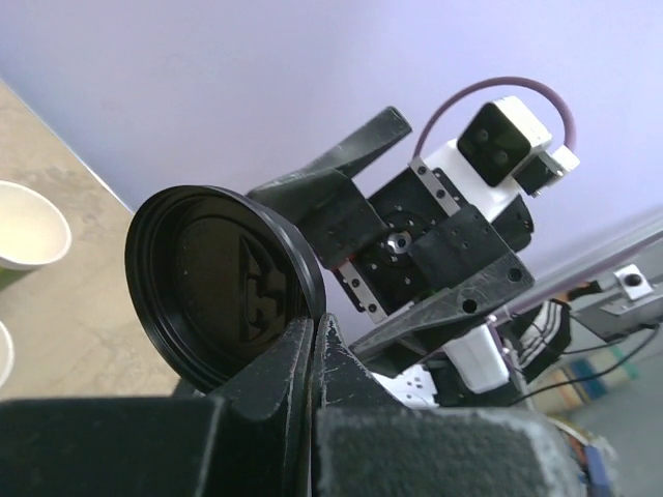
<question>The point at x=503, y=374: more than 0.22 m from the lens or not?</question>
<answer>yes</answer>
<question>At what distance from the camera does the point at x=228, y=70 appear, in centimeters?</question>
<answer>61.3 cm</answer>
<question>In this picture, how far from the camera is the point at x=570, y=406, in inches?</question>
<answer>107.6 in</answer>
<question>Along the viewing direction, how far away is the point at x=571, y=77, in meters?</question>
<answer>0.597 m</answer>
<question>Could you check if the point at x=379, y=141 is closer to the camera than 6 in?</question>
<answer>no</answer>
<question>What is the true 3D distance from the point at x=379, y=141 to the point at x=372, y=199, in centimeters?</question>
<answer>4.3 cm</answer>
